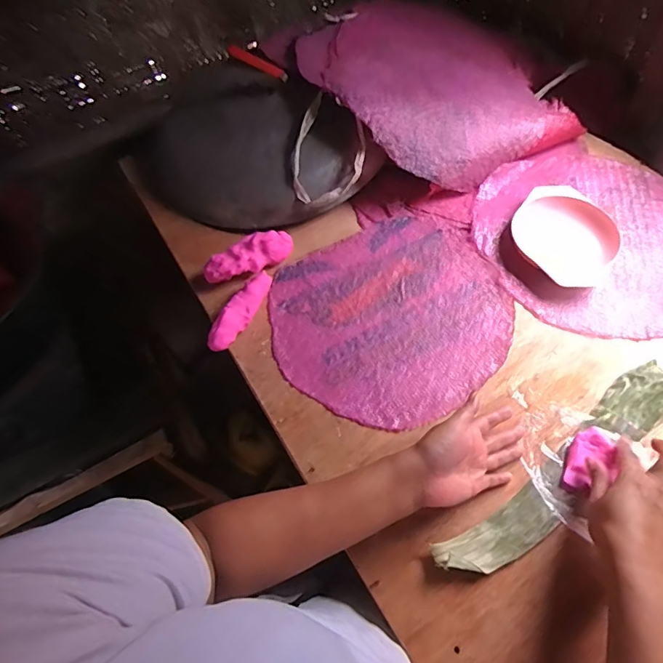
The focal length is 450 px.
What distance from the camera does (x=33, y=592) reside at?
20.0 centimetres

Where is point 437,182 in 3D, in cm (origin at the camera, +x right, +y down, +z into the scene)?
(16.7, -23.6, 71.9)

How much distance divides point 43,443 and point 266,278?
568 mm

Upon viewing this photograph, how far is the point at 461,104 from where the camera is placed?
733mm

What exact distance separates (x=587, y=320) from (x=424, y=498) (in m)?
0.357

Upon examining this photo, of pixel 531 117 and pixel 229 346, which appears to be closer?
pixel 229 346

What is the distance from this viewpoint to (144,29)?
101.5cm

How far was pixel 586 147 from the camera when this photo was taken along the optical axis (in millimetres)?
781

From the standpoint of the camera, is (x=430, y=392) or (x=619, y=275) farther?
(x=619, y=275)

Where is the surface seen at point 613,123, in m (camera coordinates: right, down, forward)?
(0.517, -0.380, 0.832)

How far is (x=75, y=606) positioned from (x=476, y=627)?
1.281 ft

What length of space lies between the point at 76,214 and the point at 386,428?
0.933 m

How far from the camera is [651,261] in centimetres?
65.3

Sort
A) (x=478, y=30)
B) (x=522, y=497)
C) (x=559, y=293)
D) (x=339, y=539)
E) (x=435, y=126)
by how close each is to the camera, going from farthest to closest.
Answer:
(x=478, y=30), (x=435, y=126), (x=559, y=293), (x=522, y=497), (x=339, y=539)

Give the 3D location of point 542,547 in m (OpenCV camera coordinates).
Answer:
(0.222, 0.228, 0.478)

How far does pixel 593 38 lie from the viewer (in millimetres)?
888

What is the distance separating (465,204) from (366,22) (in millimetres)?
436

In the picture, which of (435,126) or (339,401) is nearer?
(339,401)

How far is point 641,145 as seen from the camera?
83.2 cm

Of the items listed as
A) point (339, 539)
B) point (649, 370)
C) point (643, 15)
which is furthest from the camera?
point (643, 15)

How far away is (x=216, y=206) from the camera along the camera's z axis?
72.4cm

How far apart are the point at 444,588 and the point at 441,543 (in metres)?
0.043

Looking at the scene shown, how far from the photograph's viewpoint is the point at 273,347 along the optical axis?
629 mm
